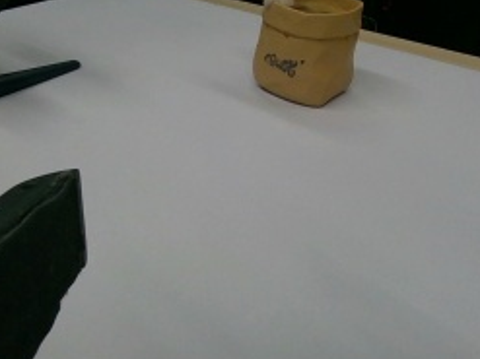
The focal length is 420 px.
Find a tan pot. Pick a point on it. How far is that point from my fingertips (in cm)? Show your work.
Where the fingertips would meet: at (279, 175), depth: about 11.2 cm
Tan pot: at (308, 37), depth: about 31.6 cm
Ahead = object depth - fingertip depth = 31.6 - 11.2 = 20.4 cm
Right of the fingertips: about 3.7 cm
Down from the fingertips: about -9.1 cm
Total distance = sqrt(ahead^2 + right^2 + down^2) = sqrt(20.4^2 + 3.7^2 + (-9.1)^2) = 22.6 cm
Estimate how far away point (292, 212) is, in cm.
24.4
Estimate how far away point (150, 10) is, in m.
0.57
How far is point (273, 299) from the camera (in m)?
0.20
